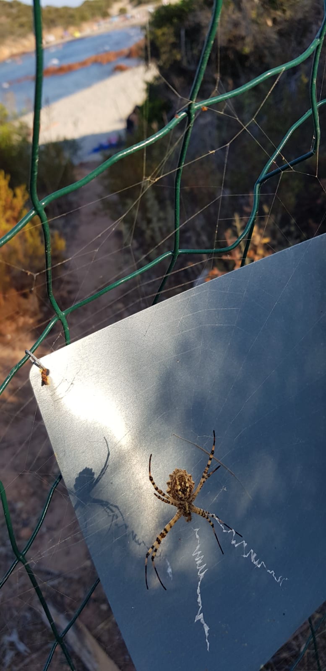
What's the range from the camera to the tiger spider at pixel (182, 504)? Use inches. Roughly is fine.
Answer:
Estimated at 5 in.
